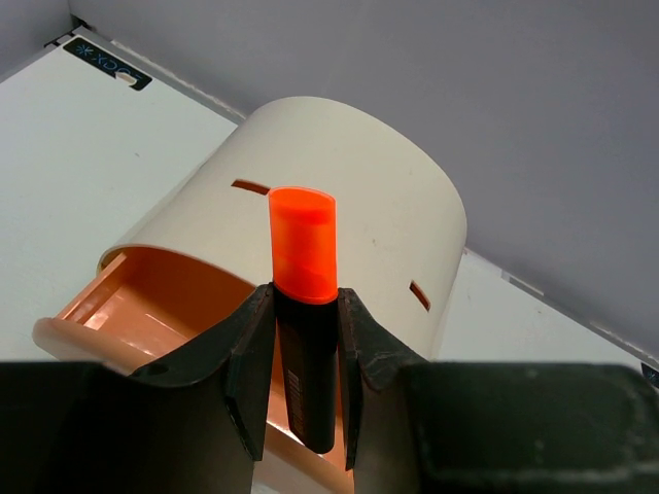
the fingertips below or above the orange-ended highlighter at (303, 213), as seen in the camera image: Below.
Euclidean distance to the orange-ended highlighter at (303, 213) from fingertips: 41 millimetres.
